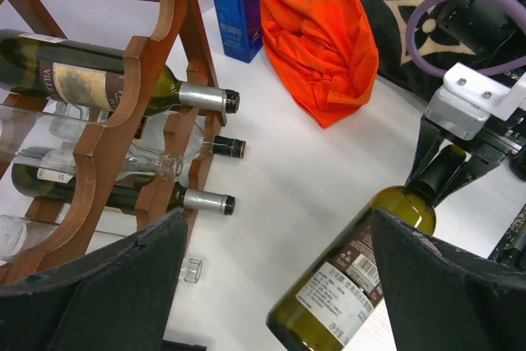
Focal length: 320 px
For someone being photographed and looking back at this camera, is the wine rack at pixel (105,139) on their left or right?
right

Taking max over x of the image's centre point and the wine rack at pixel (105,139), which would be picked, the centre or the object?
the centre

